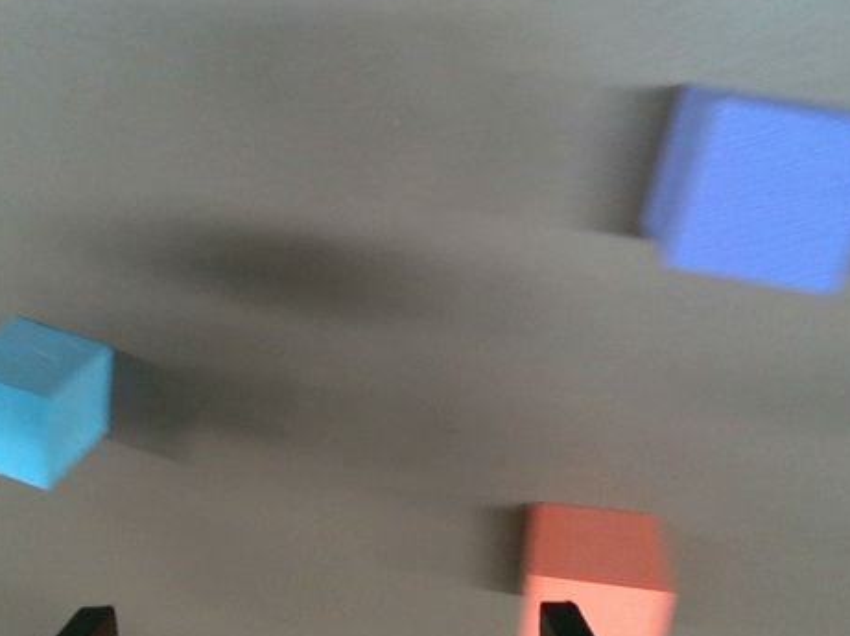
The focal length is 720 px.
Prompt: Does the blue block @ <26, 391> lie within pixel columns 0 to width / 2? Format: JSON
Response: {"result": "yes"}

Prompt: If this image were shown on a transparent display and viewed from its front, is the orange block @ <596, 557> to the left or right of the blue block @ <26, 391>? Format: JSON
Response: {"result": "right"}

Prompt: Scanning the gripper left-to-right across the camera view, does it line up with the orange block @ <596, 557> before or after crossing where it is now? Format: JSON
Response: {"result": "after"}

